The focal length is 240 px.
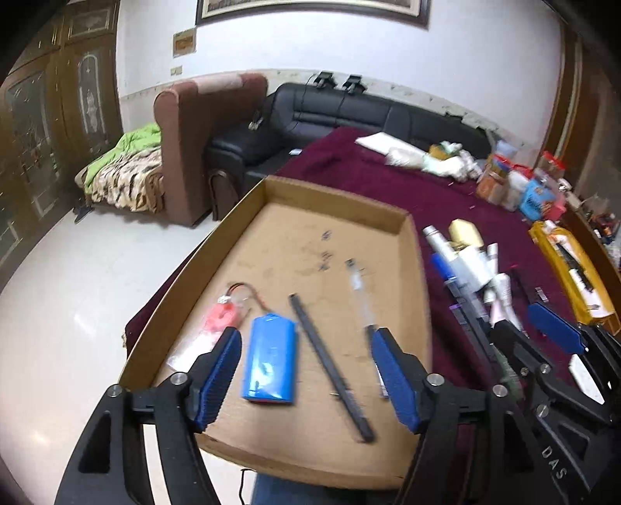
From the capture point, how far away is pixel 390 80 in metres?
1.25

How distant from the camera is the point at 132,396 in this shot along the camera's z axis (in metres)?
0.06

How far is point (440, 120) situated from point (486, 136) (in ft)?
1.23

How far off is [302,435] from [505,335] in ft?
0.49

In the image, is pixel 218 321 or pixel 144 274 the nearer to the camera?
pixel 218 321

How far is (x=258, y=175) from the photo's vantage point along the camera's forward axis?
3.980 feet

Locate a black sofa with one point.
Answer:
(349, 113)

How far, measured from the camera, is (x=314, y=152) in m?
0.49

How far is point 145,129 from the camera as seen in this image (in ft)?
4.87

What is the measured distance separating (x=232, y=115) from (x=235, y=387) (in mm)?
1592

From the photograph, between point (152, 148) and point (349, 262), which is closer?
point (349, 262)

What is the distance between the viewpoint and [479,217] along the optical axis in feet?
1.38

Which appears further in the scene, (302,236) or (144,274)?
(144,274)

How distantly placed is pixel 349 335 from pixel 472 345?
0.15m

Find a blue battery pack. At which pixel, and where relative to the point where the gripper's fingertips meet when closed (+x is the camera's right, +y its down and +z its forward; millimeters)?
(271, 357), offset (-25, 30, 32)

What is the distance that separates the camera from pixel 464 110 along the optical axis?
1189 mm

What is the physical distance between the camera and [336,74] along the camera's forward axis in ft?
4.34

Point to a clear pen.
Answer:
(361, 295)

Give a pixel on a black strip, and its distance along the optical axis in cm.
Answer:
[330,364], 17.2 cm

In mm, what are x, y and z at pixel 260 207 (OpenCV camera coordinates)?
(-64, -82, 317)

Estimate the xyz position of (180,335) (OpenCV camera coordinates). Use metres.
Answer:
(-0.111, 0.060, 0.182)

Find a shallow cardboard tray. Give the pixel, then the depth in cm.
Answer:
[404, 225], 29.6 cm
